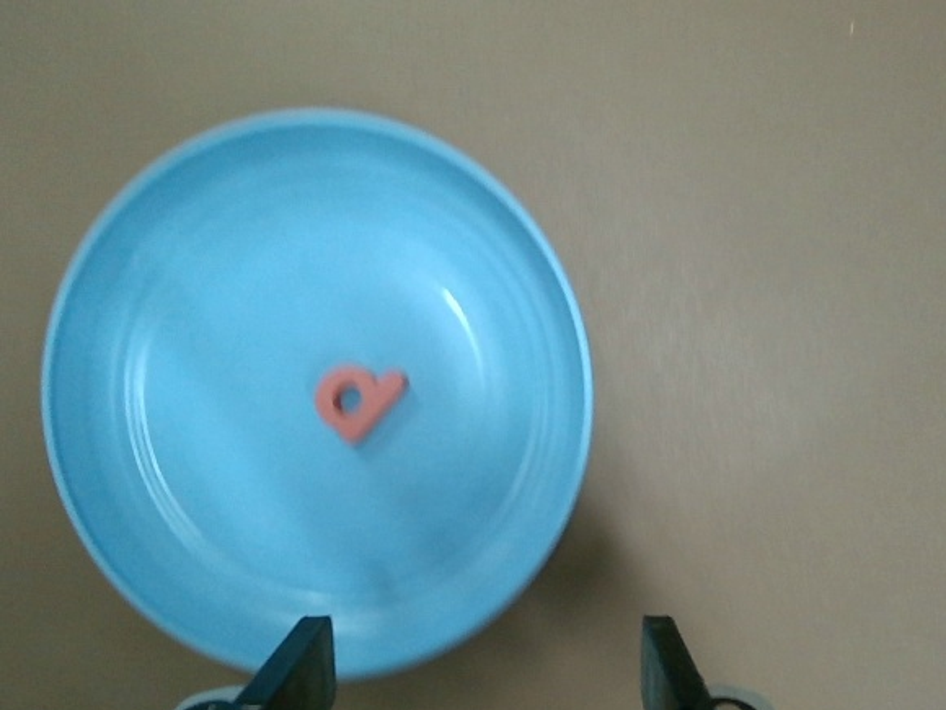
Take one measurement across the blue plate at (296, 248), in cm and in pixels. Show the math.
True size ≈ 19.5 cm
Opposite edges: (43, 394), (591, 394)
Size in the image = 591 - 43 = 548 px
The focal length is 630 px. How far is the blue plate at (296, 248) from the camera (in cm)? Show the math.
Depth = focal length · true size / size in the image = 630 · 19.5 / 548 = 22.4 cm
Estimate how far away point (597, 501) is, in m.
0.24
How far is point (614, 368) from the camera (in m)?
0.24
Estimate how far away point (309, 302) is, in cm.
24.1
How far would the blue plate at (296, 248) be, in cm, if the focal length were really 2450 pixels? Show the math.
Depth = focal length · true size / size in the image = 2450 · 19.5 / 548 = 87.2 cm
